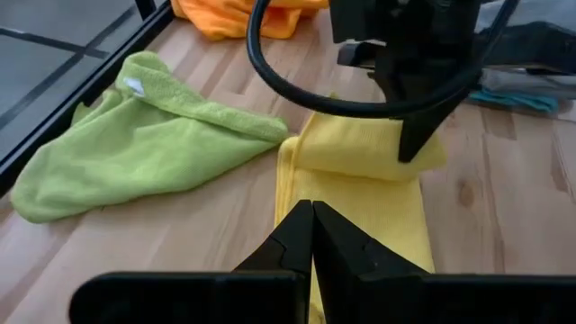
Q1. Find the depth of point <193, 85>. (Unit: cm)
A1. The depth is 40.1 centimetres.

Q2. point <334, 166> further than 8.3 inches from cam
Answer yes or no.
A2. yes

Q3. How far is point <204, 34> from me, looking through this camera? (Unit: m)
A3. 0.449 metres from the camera.

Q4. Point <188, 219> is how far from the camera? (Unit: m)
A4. Somewhere near 0.296 metres.

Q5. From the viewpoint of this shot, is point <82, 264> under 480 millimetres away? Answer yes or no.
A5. yes

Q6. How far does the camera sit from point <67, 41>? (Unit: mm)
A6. Estimated at 1799 millimetres.

